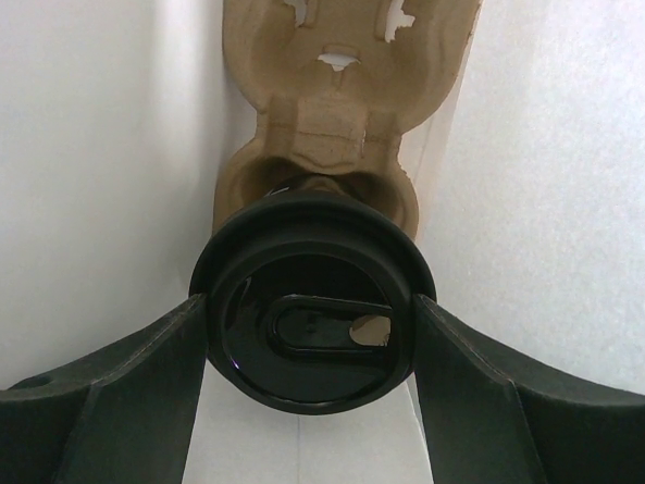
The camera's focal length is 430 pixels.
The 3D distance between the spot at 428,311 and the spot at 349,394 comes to 5 cm.
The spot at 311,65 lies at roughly 15 cm from the camera.
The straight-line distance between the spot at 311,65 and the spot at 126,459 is 13 cm.
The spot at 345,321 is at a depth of 14 cm.
